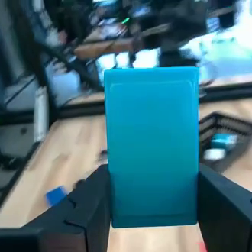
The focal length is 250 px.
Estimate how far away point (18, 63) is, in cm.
343.7
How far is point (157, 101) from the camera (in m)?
0.094
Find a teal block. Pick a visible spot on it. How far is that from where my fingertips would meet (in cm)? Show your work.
Where the fingertips would meet: pixel (157, 178), depth: about 10.9 cm
Teal block: pixel (153, 145), depth: about 9.7 cm
Forward = object depth - fingertip depth = 9.7 - 10.9 = -1.2 cm
Right of the fingertips: about -0.3 cm
Down from the fingertips: about -1.5 cm
Total distance = sqrt(forward^2 + right^2 + down^2) = sqrt((-1.2)^2 + (-0.3)^2 + (-1.5)^2) = 1.9 cm
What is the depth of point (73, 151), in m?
0.594
